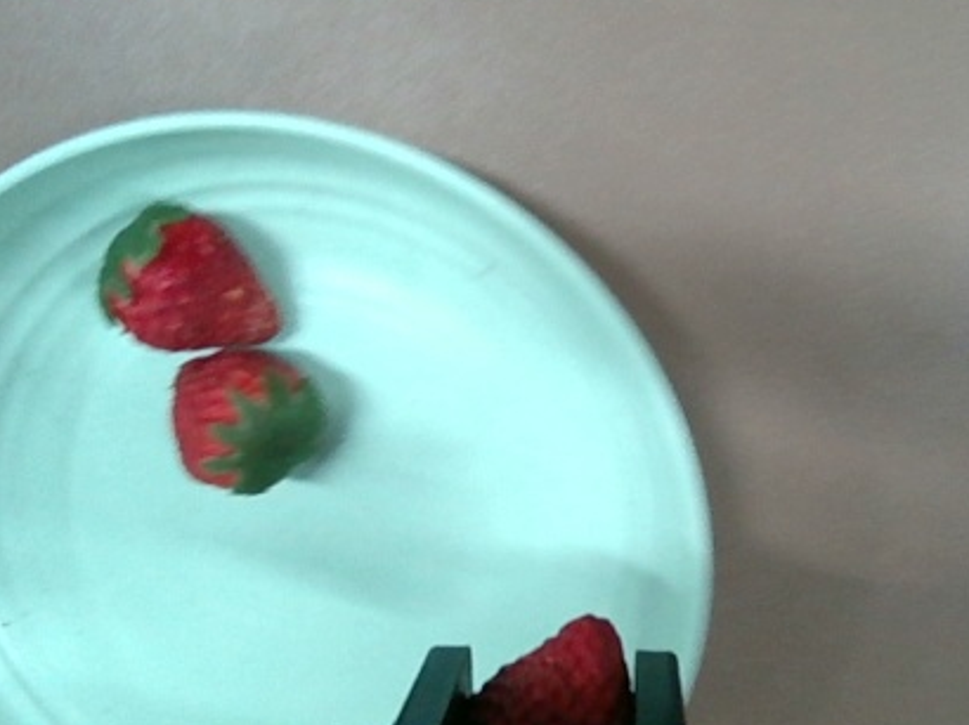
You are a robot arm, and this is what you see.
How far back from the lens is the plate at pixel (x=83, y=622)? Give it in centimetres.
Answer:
about 22.8 centimetres
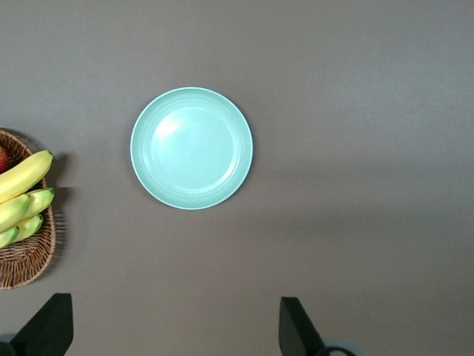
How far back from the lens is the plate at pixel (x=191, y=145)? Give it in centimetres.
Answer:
about 58.6 centimetres
